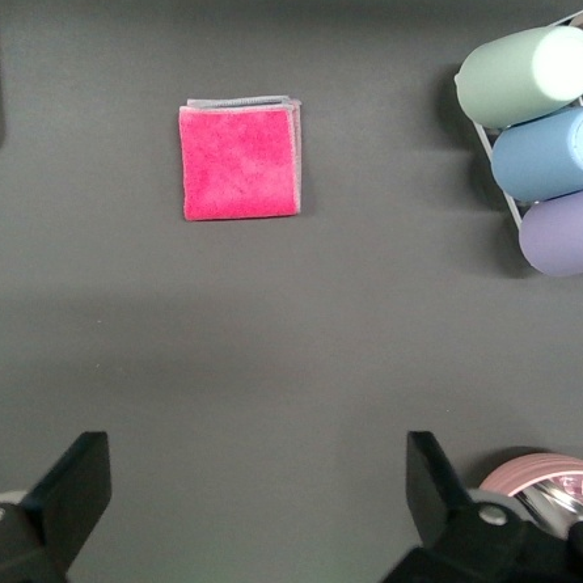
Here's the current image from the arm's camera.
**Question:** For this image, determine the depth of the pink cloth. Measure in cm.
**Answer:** 51.3

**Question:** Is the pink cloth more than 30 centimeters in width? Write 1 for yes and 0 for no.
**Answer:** 0

